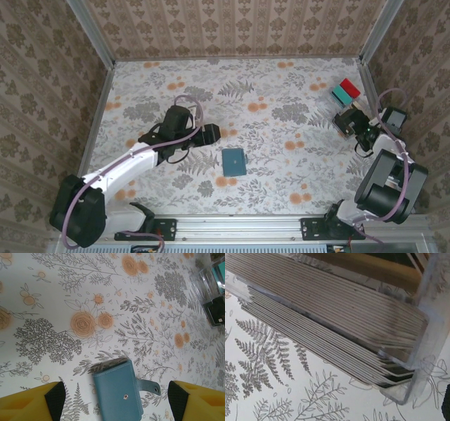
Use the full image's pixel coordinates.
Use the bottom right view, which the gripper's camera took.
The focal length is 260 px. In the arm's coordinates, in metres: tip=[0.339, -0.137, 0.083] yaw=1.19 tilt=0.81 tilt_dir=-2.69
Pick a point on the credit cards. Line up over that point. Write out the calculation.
Credit cards: pixel (319, 307)
Going straight down, the gripper lands at: (392, 367)
Gap right in the image ≈ 0.006 m (measured parallel to the ground, though from here the point appears left of the landing spot)
Gap up in the image ≈ 0.033 m
Image right, in the arm's axes = (cos(yaw), sin(yaw)) = (cos(1.19), sin(1.19)) = (0.372, 0.928)
Image up, in the arm's axes = (-sin(yaw), cos(yaw)) = (-0.928, 0.372)
Move = gap right × image right + gap up × image up = 0.006 × (0.372, 0.928) + 0.033 × (-0.928, 0.372) = (-0.028, 0.018) m
Target = tip + move = (0.339, -0.137) + (-0.028, 0.018) = (0.311, -0.119) m
Distance to move = √((-0.028)² + 0.018²) = 0.033 m
Lined up before moving (within 0.02 m)? 0.033 ≥ 0.02, so no
